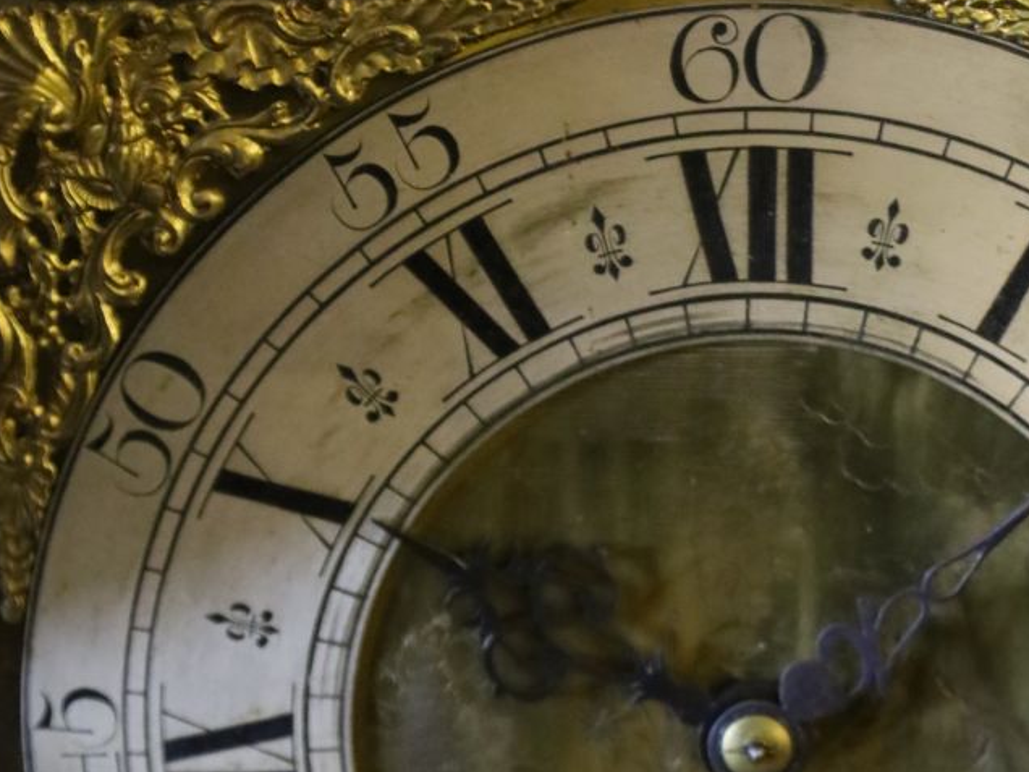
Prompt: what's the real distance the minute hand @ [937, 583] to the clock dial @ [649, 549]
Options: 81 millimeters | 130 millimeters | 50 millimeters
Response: 50 millimeters

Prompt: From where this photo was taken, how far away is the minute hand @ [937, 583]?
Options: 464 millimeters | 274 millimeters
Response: 464 millimeters

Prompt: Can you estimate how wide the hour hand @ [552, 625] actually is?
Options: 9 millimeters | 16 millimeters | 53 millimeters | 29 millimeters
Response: 29 millimeters

